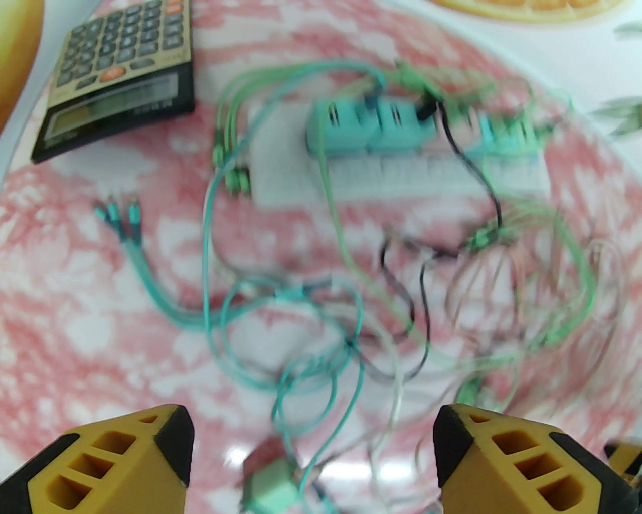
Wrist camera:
how much do we shift the wrist sideways to center the fingers on the strip at x=401, y=173
0.082 metres right, more or less.
On which side, left or right, of the fingers is the calculator at x=116, y=76?
I'm going with left.
Is the strip at x=401, y=173 still farther away than 0.3 metres along the line the tool tip is pointing? Yes or no?
No.
Up or down, in the image from the gripper's camera, to point the fingers at the calculator at x=116, y=76?
It's up.
Distance of the calculator at x=116, y=76 from the lens?
Its depth is about 0.214 metres.
